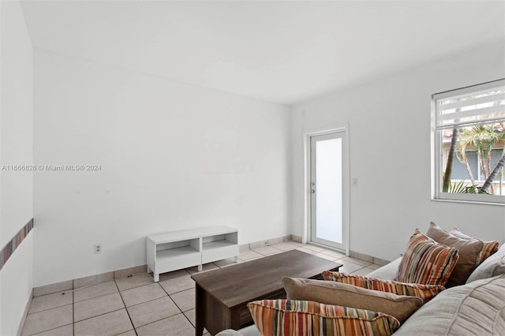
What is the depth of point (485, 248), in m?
1.490
